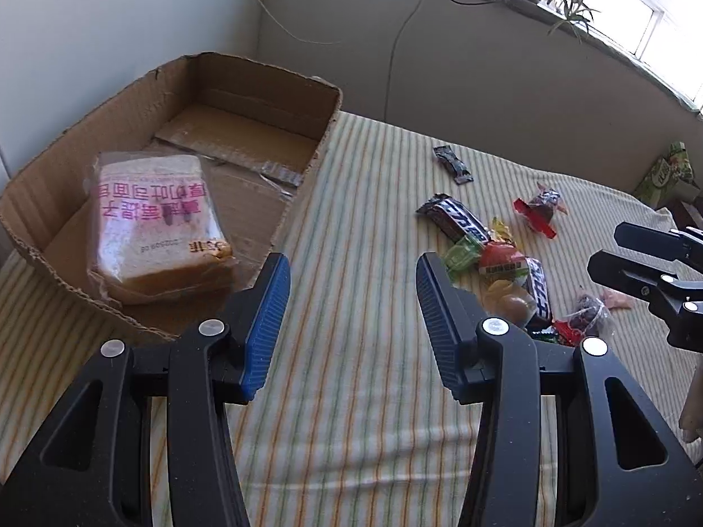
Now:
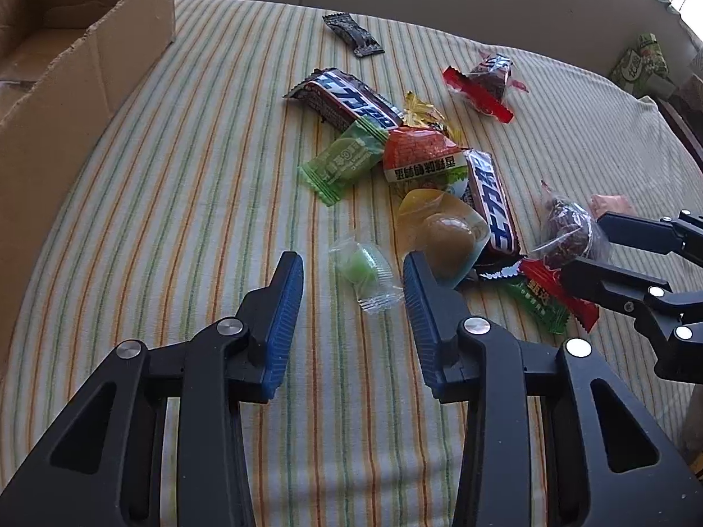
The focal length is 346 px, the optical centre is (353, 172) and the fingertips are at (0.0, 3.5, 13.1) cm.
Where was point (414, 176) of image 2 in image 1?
[496, 272]
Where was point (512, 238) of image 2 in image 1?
[548, 311]
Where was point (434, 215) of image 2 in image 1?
[507, 295]
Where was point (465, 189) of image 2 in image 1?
[524, 281]
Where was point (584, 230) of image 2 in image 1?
[596, 310]
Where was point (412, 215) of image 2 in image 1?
[494, 294]
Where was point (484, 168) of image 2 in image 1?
[536, 269]
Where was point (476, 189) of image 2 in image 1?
[531, 282]
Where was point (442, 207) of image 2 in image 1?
[511, 291]
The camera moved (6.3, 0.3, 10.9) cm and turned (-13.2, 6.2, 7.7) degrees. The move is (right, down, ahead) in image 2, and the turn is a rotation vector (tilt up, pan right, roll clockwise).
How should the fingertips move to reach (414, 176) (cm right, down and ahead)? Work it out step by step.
Same point in image 1: (496, 272)
Lens distortion: too large to triangulate
Depth ≈ 16.2 cm
Right of the camera = (x − centre x) × depth / focal length = (414 − 353) × 16.2 / 346 = 2.9 cm
Down from the camera = (y − centre y) × depth / focal length = (176 − 172) × 16.2 / 346 = 0.2 cm
From the fingertips = (right, down, depth) − fingertips = (2.9, 0.2, 16.2) − (0.0, 3.5, 13.1) = (2.9, -3.3, 3.1) cm
Between the fingers? no
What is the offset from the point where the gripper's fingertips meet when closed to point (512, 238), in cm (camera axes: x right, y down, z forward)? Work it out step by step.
Same point in image 1: (548, 311)
Lens distortion: too large to triangulate
Depth ≈ 15.1 cm
Right of the camera ≈ 7.6 cm
Down from the camera ≈ 3.2 cm
From the fingertips = (right, down, depth) − fingertips = (7.6, 3.2, 15.1) − (0.0, 3.5, 13.1) = (7.6, -0.3, 2.0) cm
Between the fingers? no
